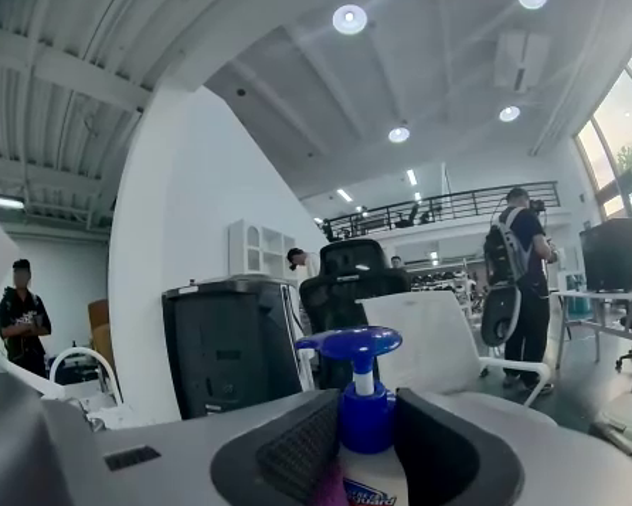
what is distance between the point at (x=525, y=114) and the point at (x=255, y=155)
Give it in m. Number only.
6.17
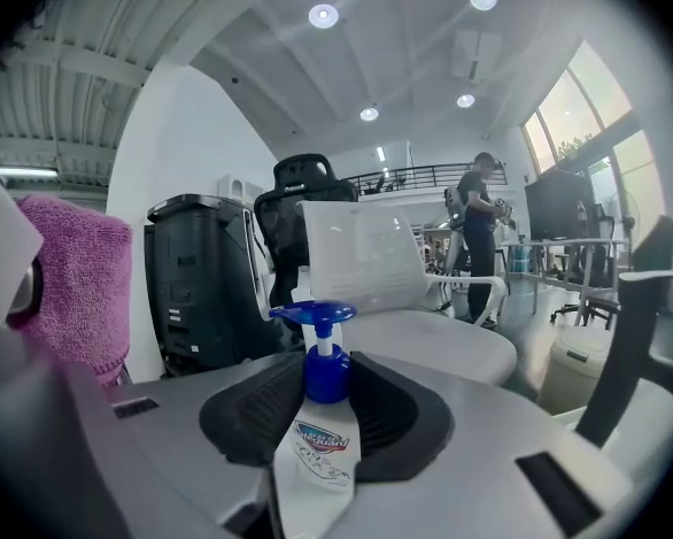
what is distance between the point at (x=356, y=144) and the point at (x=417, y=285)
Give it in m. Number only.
5.94
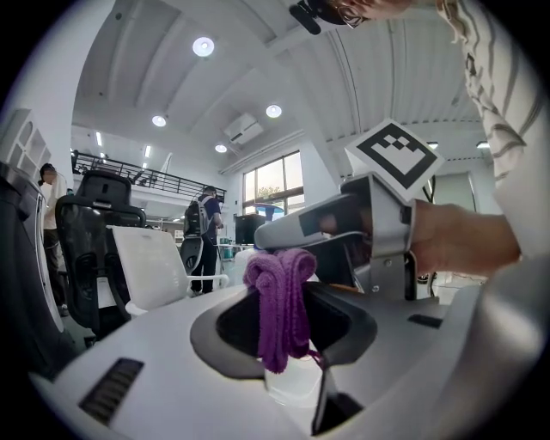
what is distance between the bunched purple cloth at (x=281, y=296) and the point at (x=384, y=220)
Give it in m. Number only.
0.09
